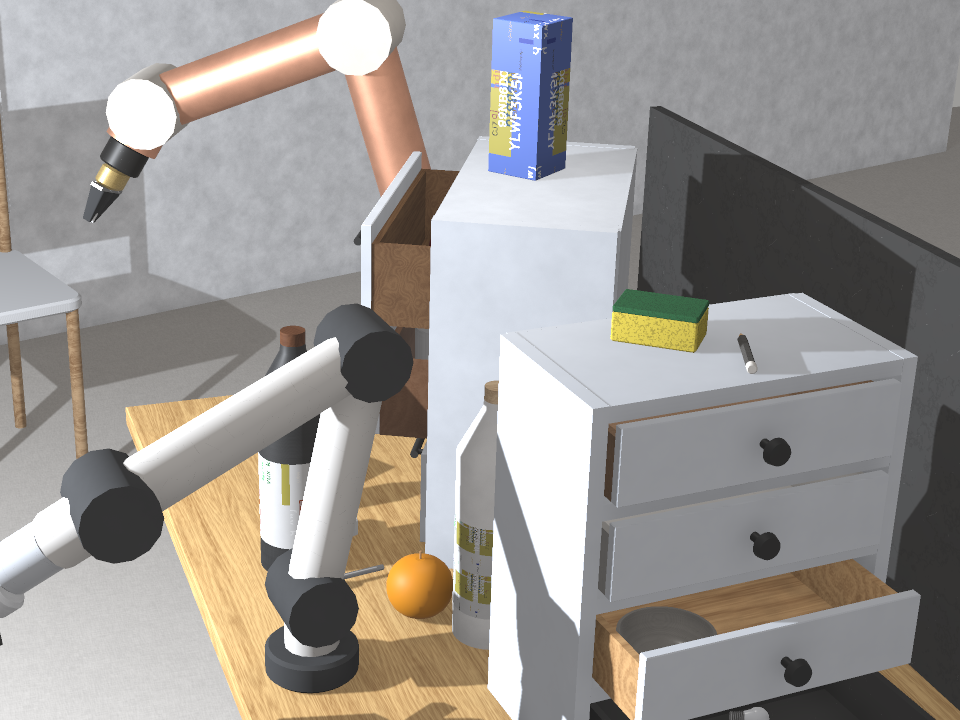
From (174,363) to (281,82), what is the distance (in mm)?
2155

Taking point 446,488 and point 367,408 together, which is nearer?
point 367,408

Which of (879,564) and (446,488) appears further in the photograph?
(446,488)

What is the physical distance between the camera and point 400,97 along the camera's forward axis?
2339 millimetres

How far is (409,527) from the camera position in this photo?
2113mm

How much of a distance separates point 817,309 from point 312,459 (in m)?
0.560

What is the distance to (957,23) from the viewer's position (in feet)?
21.656

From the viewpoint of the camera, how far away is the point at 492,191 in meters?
1.965

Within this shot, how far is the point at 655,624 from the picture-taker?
5.408 ft

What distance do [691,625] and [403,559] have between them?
1.309 feet

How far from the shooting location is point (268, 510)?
1.959 metres

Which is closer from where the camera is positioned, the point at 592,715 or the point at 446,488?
the point at 592,715

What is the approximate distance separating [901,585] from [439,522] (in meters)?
0.597

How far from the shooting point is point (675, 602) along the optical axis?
5.643ft

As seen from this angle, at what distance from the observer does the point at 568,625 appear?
155.7cm

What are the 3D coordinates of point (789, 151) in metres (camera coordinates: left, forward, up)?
(-1.201, 6.231, 0.809)

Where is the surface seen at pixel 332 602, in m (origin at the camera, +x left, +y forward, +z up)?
(0.158, 1.725, -0.260)
